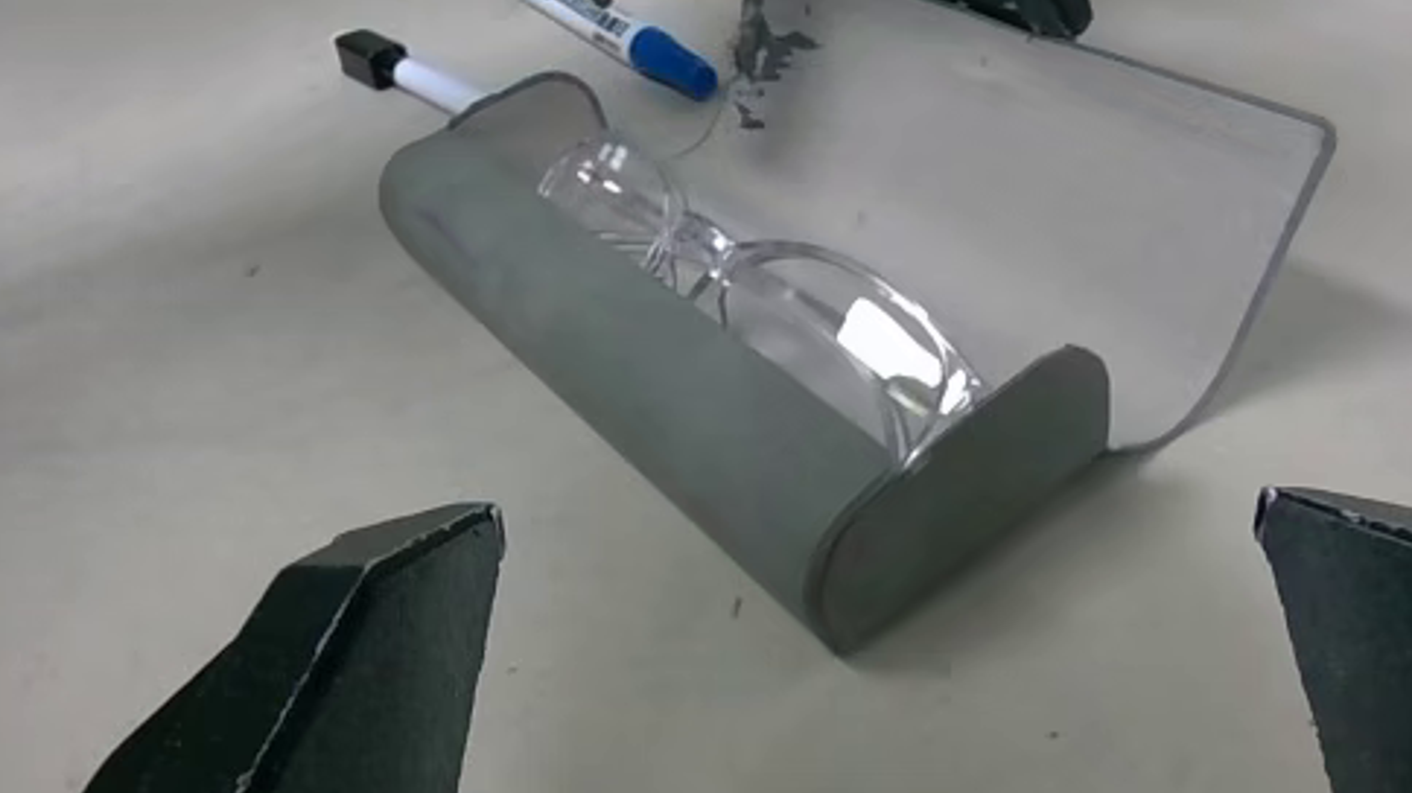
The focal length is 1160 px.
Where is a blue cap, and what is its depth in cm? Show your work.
Position in the image: (657, 53)
Edges: (631, 42), (715, 83)
Apparent span = sqrt((715 - 631)^2 + (83 - 42)^2) = 93 px
Actual span ≈ 2.5 cm
Depth = focal length * actual span / apparent span = 1160 * 2.5 / 93 = 31.2 cm
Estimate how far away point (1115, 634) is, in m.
0.163
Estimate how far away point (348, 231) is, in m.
0.268
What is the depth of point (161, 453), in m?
0.212
